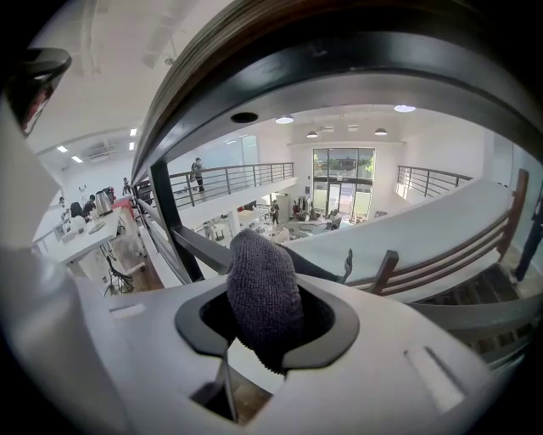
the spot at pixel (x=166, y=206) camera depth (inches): 9.4
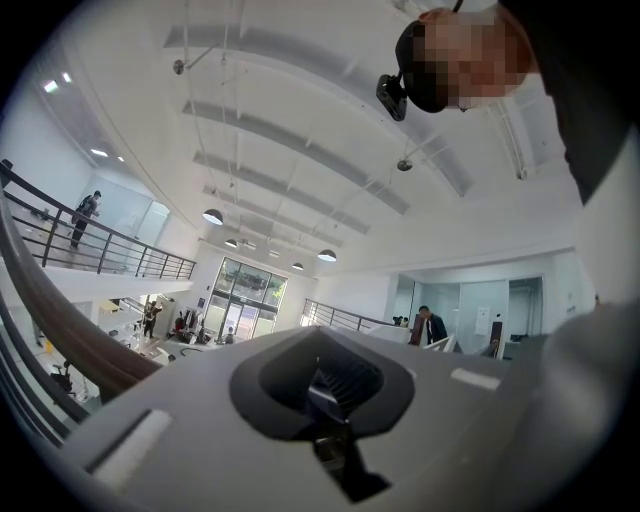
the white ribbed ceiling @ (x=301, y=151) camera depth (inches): 93.6
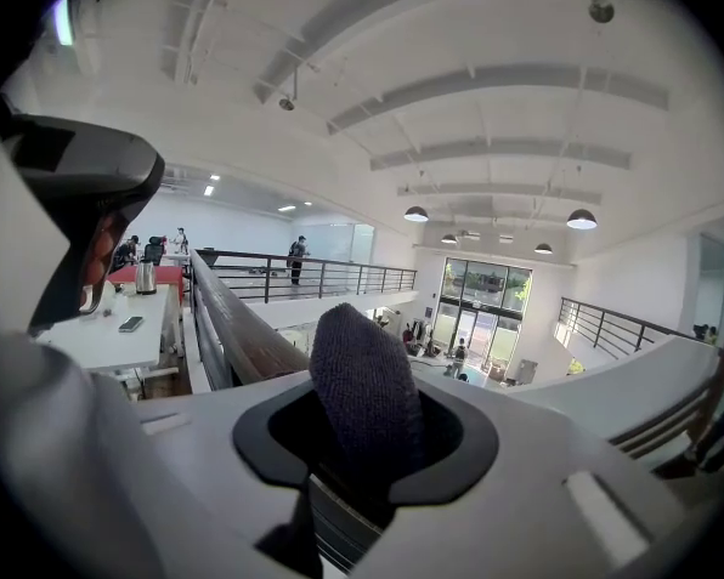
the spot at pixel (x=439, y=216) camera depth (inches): 226.6
